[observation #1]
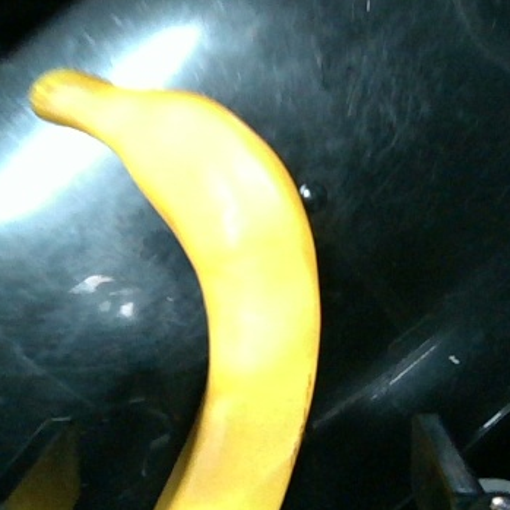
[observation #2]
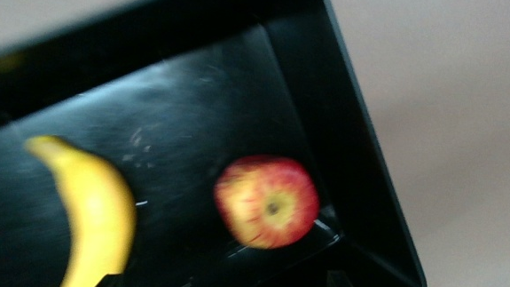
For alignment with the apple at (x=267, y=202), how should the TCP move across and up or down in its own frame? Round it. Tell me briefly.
Translate 1 inch right and 1 inch up.

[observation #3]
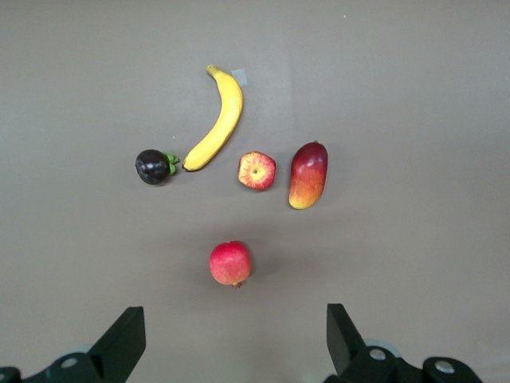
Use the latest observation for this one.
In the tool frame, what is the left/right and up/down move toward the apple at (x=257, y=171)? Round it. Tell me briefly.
0 inches right and 3 inches up in the gripper's frame.

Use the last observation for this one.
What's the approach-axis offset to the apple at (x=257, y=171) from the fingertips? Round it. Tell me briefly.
Around 14 inches forward.

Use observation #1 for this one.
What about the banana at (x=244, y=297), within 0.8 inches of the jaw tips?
no

